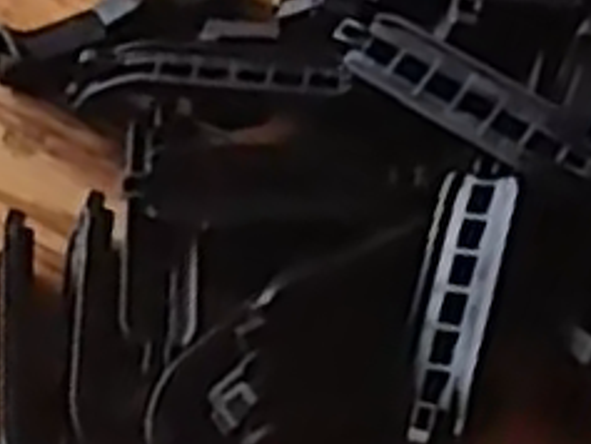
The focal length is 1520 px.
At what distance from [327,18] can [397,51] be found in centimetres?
2.1

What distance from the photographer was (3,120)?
0.388 metres

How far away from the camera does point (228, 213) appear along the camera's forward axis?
0.367 metres

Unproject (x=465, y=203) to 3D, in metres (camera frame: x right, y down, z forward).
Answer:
(0.040, -0.004, 0.364)

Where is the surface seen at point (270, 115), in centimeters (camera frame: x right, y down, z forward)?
(-0.6, -2.7, 38.5)

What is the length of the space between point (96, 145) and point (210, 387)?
82 millimetres

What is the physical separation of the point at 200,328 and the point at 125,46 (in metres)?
0.081

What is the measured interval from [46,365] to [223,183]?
63 millimetres

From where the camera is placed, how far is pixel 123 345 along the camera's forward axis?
34.5cm

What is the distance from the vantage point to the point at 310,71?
0.381 meters

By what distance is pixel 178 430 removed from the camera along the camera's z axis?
340mm

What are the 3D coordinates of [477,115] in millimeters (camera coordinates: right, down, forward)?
(43, -25, 368)

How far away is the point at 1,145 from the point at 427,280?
0.114 meters

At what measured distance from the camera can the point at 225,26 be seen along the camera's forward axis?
15.60 inches

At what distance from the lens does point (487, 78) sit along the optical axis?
1.219ft

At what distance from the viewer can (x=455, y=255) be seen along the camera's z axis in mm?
360

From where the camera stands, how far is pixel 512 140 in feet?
1.196

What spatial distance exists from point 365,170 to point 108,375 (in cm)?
7.9
